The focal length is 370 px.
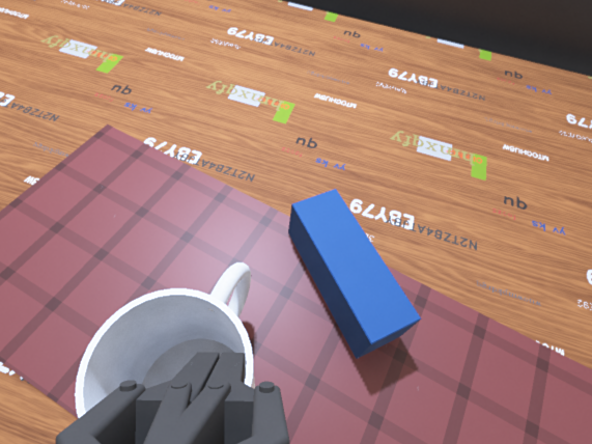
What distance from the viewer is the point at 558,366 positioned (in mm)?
272

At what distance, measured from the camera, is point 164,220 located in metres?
0.309

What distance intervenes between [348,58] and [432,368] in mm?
359

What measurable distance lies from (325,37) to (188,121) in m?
0.221

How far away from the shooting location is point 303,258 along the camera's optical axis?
0.298 metres

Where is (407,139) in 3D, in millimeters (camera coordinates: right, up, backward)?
(116, 86, -386)

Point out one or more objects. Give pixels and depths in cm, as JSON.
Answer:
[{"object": "block", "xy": [349, 273], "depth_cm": 25.0}, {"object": "mug", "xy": [165, 337], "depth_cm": 23.2}]

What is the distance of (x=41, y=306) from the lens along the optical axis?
0.263m

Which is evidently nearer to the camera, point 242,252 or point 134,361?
point 134,361

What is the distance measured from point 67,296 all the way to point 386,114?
13.55 inches

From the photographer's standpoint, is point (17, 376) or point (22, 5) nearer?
point (17, 376)

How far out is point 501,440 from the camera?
243 millimetres

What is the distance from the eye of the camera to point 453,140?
1.281 ft

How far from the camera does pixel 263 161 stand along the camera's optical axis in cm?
35.4

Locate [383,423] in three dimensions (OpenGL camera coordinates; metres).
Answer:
(0.057, -0.132, -0.242)

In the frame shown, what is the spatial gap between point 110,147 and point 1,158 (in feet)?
0.307

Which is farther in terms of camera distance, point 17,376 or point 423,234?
point 423,234

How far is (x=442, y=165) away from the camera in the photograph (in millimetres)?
370
